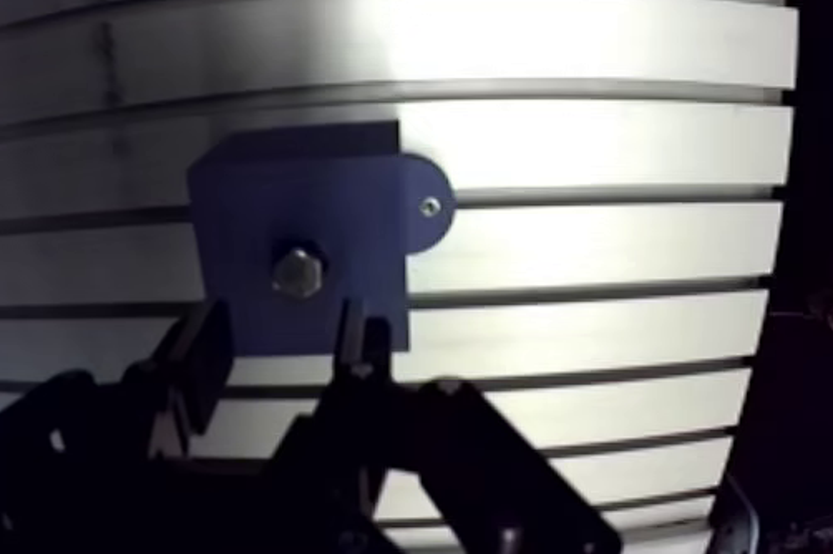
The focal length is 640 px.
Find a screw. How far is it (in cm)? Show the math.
Pixel: (297, 271)
Edge pixels: (297, 247), (297, 297)
Size in the image = 297 - 247 = 50 px
Physical size: about 1.7 cm
Distance = focal length * physical size / size in the image = 640 * 1.7 / 50 = 21.8 cm
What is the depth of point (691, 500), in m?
0.362
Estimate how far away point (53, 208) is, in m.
0.286
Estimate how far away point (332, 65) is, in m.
0.264
